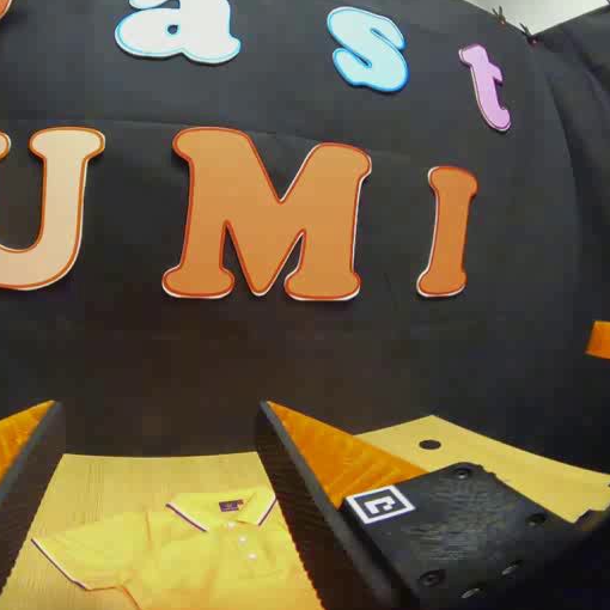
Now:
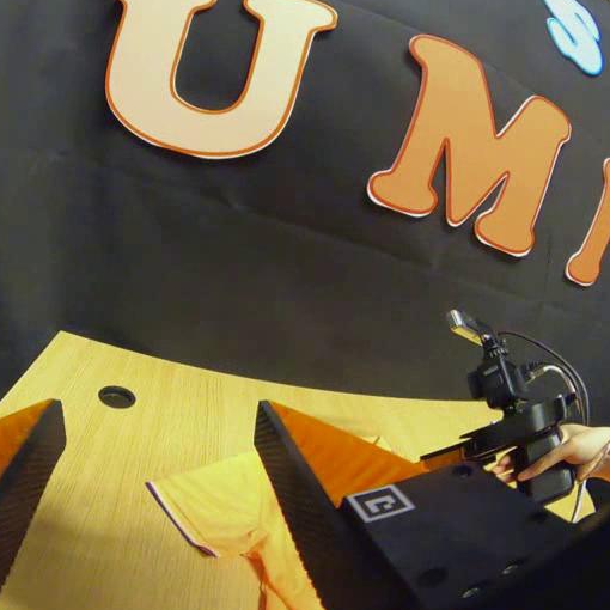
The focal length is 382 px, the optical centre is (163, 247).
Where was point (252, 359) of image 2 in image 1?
[111, 442]
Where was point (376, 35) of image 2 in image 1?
[144, 143]
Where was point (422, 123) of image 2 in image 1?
[198, 215]
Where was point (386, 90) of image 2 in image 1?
[163, 191]
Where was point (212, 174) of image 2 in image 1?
[35, 301]
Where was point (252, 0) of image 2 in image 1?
[36, 141]
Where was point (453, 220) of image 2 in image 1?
[258, 290]
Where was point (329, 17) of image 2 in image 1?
[98, 141]
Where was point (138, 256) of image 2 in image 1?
out of view
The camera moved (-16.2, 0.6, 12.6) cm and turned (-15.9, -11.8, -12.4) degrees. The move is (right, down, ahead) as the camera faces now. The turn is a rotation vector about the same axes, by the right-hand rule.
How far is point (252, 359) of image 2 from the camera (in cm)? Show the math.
Same point in image 1: (111, 442)
Lens distortion: too large to triangulate
Depth ≈ 63.0 cm
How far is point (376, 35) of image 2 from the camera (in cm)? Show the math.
Same point in image 1: (144, 143)
Lens distortion: too large to triangulate
Depth ≈ 41.1 cm
